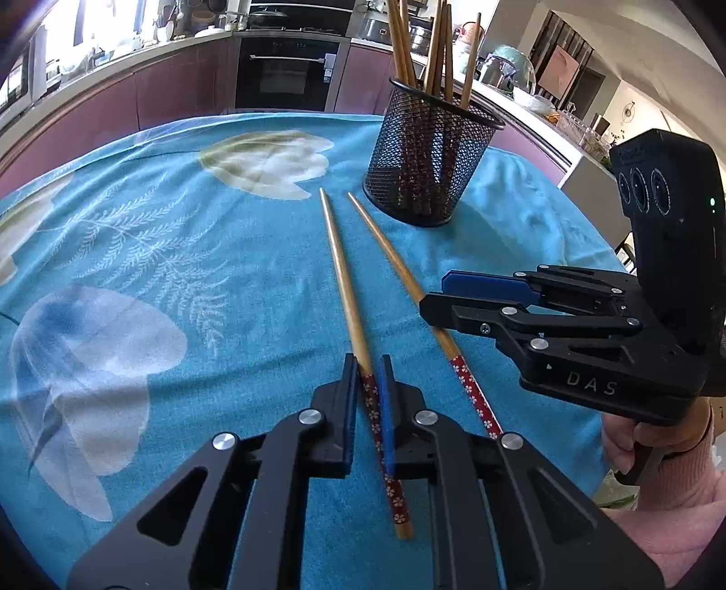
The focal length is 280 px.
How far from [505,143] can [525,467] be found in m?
0.958

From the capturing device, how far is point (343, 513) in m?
0.089

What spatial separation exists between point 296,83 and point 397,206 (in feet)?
7.442

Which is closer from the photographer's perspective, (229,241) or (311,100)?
(229,241)

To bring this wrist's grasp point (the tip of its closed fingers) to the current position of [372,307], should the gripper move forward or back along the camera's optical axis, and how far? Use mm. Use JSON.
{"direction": "forward", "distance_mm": 24}

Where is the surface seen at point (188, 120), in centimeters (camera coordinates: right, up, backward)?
(-20.0, 19.6, -22.2)

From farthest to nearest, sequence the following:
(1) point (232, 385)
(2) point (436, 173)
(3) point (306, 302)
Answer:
(2) point (436, 173) → (3) point (306, 302) → (1) point (232, 385)

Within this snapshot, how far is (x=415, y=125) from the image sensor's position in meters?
0.156

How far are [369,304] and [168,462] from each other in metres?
0.132

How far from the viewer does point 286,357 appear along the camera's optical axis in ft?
0.411

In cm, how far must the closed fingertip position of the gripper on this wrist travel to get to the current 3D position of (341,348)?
1.5

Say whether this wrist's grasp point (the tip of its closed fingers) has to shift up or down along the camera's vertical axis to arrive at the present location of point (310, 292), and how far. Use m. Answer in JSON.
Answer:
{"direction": "up", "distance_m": 0.036}

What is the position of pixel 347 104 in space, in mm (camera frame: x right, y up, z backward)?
(-146, 1573, -1945)

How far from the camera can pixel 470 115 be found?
135 millimetres

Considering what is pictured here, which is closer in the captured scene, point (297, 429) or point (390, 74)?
point (297, 429)

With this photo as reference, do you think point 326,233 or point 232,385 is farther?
point 326,233

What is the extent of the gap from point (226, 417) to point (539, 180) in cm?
53.6

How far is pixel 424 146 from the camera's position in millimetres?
165

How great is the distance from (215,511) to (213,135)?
30.0 cm

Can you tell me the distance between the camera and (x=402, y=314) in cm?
15.7

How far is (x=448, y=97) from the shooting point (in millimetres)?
183

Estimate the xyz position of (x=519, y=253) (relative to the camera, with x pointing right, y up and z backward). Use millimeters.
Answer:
(142, 36, -228)

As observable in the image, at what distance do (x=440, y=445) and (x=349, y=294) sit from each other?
102 mm

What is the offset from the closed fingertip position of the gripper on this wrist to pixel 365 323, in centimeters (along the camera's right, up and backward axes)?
(0.0, 1.9, -1.7)

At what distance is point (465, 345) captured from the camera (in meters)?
0.154

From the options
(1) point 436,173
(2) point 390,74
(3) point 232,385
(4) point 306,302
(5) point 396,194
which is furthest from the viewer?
(2) point 390,74

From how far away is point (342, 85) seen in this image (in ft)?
5.838
